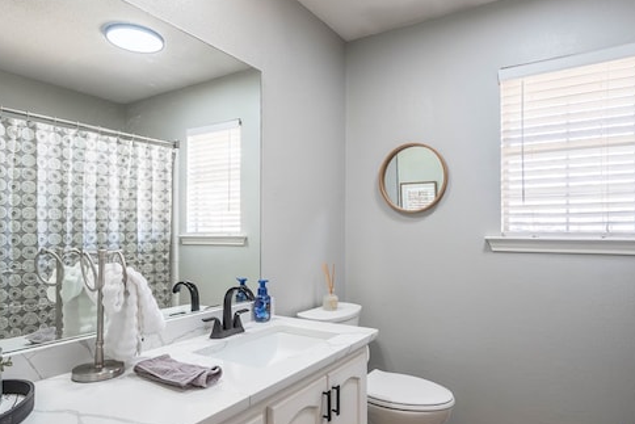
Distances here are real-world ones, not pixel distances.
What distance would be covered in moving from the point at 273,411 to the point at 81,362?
63 cm

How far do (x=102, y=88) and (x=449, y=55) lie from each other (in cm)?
181

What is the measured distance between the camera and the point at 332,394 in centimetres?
143

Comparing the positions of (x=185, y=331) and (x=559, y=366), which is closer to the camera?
(x=185, y=331)

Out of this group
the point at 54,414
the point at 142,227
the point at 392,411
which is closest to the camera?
the point at 54,414

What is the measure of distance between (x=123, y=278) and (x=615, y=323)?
2.14 m

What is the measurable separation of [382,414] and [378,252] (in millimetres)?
985

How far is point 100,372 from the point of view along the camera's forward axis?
3.85ft

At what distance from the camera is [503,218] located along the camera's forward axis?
2.20m

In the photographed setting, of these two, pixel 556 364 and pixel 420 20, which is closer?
pixel 556 364

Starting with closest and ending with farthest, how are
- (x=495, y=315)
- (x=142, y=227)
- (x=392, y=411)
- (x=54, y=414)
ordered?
(x=54, y=414)
(x=142, y=227)
(x=392, y=411)
(x=495, y=315)

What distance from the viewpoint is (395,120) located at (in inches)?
101

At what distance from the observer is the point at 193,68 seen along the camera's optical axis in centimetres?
177

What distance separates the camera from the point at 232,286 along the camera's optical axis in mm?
1883

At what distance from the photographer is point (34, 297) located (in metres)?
1.23

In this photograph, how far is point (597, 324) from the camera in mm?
1953

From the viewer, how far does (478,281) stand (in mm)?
2254

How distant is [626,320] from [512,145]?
1016mm

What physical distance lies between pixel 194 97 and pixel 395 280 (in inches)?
60.1

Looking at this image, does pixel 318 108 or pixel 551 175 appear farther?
pixel 318 108

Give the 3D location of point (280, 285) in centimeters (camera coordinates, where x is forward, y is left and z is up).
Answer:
(214, 19, -38)

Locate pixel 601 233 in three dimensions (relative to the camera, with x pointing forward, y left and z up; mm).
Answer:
(1960, -1371, -103)

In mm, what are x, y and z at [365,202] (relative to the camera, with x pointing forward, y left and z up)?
(2652, -309, 55)
